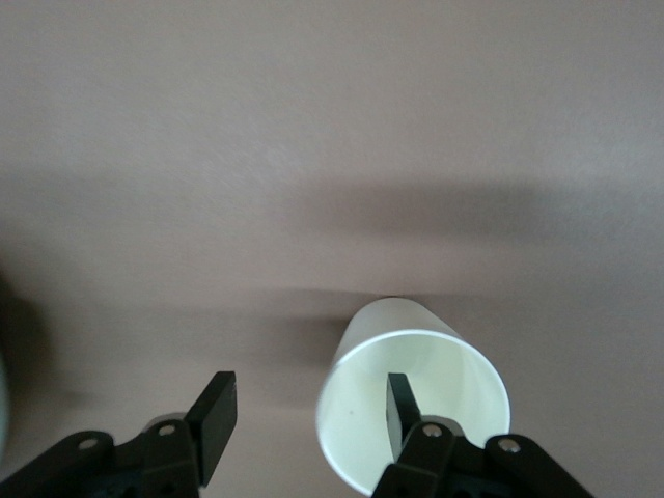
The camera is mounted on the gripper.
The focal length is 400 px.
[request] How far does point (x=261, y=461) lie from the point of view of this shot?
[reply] 26 cm
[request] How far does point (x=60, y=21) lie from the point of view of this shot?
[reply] 22 cm
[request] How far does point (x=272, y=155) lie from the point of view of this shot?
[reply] 22 cm
